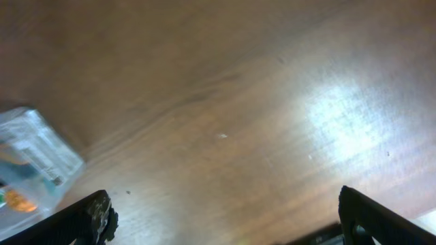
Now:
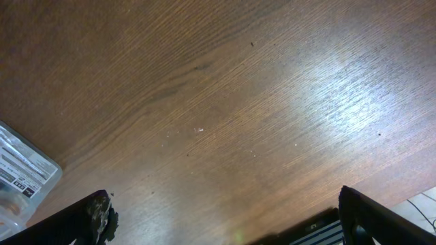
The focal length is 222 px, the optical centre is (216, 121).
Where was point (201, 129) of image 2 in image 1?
[225, 136]
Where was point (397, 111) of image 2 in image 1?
[406, 134]
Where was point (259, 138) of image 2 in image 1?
[277, 149]
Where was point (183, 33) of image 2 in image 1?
[221, 45]
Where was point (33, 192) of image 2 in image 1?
[59, 181]
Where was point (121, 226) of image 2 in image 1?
[130, 226]
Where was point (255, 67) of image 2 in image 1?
[281, 81]
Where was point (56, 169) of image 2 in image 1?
[80, 162]
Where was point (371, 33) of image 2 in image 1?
[388, 61]
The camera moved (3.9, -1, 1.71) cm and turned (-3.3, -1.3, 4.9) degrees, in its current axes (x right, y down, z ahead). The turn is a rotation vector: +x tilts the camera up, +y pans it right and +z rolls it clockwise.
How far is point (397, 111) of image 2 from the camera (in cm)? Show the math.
Match in image 1: (406, 134)
Lens distortion: small
With the camera's turn undone = (406, 134) rotated by (3.3, 1.3, -4.9) degrees = (415, 105)
Parallax in x = 415 - 397 = 18 px
Pixels from centre = 415 - 216 = 199 px
Depth = (focal length · move right - pixels from centre · move ahead) / parallax = (222 · 3.9 - 199 · 1.71) / 18 = (865.8 - 340.29) / 18 = 525.51 / 18 = 29.2 cm
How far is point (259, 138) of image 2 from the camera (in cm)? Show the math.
Match in image 1: (277, 149)
Lens distortion: small
With the camera's turn undone = (277, 149) rotated by (3.3, 1.3, -4.9) degrees = (284, 131)
Parallax in x = 284 - 259 = 25 px
Pixels from centre = 284 - 216 = 68 px
Depth = (focal length · move right - pixels from centre · move ahead) / parallax = (222 · 3.9 - 68 · 1.71) / 25 = (865.8 - 116.28) / 25 = 749.52 / 25 = 30.0 cm
